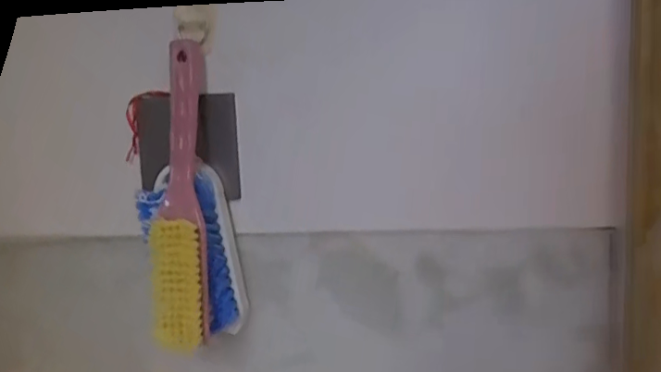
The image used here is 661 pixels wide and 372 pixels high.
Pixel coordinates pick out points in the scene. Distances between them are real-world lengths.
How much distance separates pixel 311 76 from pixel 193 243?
16.5 centimetres

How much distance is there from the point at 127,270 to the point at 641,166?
0.427m

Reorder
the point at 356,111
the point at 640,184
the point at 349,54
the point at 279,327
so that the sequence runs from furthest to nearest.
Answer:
1. the point at 279,327
2. the point at 640,184
3. the point at 356,111
4. the point at 349,54

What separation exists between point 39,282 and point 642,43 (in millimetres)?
538

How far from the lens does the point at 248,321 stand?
1.618ft

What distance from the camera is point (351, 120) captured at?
34.1 cm

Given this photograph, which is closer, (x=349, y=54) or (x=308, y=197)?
(x=349, y=54)

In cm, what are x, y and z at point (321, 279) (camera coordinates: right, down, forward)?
(-0.7, 7.8, 46.5)

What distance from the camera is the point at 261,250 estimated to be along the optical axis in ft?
1.569

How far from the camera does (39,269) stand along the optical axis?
1.736 feet

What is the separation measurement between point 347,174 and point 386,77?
17.3cm

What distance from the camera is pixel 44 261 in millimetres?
528

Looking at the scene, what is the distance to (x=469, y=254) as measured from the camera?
0.435 m

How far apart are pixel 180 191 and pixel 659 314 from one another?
35.4 cm

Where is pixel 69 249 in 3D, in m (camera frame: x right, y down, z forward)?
(-0.245, 0.060, 0.524)

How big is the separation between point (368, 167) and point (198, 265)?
0.143 m

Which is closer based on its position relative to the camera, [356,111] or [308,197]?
[356,111]

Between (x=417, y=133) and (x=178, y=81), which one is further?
(x=178, y=81)

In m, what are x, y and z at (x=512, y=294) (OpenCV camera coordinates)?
(0.142, 0.085, 0.436)

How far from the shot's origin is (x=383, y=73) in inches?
9.91

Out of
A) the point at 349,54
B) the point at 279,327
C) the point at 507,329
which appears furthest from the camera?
the point at 279,327

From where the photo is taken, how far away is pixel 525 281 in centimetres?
43.2

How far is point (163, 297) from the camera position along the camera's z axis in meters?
0.392
